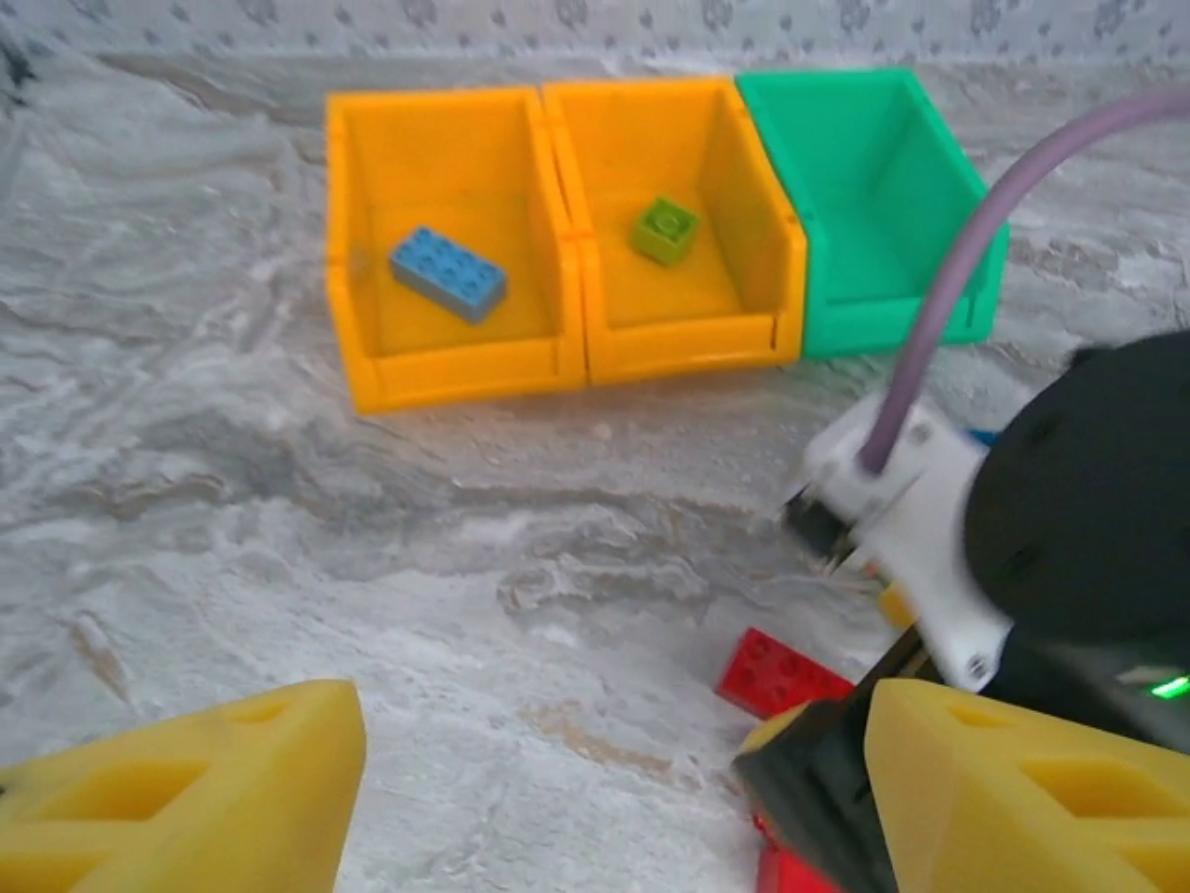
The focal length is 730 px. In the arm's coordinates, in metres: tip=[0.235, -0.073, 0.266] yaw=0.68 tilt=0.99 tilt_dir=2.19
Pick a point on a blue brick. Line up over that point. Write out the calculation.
Blue brick: pixel (447, 272)
Spot straight below the gripper: (559, 833)
Gap right in the picture ≈ -0.076 m
Gap up in the picture ≈ 0.285 m
Picture right, in the arm's axes = (cos(yaw), sin(yaw)) = (cos(0.68), sin(0.68)) = (0.778, 0.629)
Picture up, in the arm's axes = (-sin(yaw), cos(yaw)) = (-0.629, 0.778)
Move = gap right × picture right + gap up × picture up = -0.076 × (0.778, 0.629) + 0.285 × (-0.629, 0.778) = (-0.238, 0.174) m
Target = tip + move = (0.235, -0.073) + (-0.238, 0.174) = (-0.003, 0.101) m
Length of the move = √((-0.238)² + 0.174²) = 0.295 m
Already lined up (within 0.02 m)? 0.295 ≥ 0.02, so no
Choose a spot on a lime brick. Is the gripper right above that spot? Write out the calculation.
Lime brick: pixel (664, 229)
Spot straight below the gripper: (559, 833)
Gap right in the picture ≈ 0.053 m
Gap up in the picture ≈ 0.329 m
Picture right, in the arm's axes = (cos(yaw), sin(yaw)) = (cos(0.68), sin(0.68)) = (0.778, 0.629)
Picture up, in the arm's axes = (-sin(yaw), cos(yaw)) = (-0.629, 0.778)
Move = gap right × picture right + gap up × picture up = 0.053 × (0.778, 0.629) + 0.329 × (-0.629, 0.778) = (-0.166, 0.289) m
Target = tip + move = (0.235, -0.073) + (-0.166, 0.289) = (0.069, 0.216) m
Length of the move = √((-0.166)² + 0.289²) = 0.333 m
Lined up (within 0.02 m)? 0.333 ≥ 0.02, so no
